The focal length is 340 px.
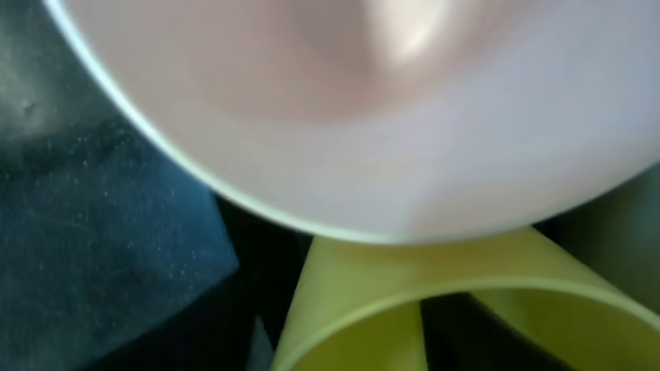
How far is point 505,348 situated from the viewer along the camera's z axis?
6.1 cm

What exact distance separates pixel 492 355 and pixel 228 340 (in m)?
0.06

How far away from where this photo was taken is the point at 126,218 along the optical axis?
0.13m

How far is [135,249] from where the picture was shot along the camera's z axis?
0.454 feet

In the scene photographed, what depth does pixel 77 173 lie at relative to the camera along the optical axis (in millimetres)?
127

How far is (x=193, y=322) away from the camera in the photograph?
68 mm

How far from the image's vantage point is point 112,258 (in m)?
0.14

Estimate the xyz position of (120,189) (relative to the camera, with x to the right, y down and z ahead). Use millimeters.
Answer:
(-79, 1, 130)

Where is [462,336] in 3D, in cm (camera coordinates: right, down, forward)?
(3.2, 3.4, 7.5)

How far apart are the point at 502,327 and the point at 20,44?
162 mm

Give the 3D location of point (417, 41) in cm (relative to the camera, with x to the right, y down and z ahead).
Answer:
(3.3, -5.0, 11.5)

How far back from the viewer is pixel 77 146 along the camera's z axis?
4.85 inches

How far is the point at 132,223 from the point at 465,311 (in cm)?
12.5

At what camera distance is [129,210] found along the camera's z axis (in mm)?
133

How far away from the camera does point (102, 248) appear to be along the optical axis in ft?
0.45
